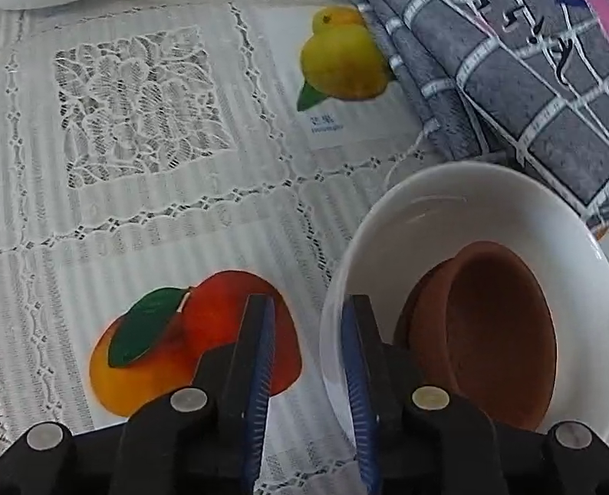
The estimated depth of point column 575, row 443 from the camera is 67 millimetres.
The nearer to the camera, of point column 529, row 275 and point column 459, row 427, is point column 459, row 427.
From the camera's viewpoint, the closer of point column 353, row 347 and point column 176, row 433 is point column 176, row 433.
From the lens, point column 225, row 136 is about 216 millimetres away.
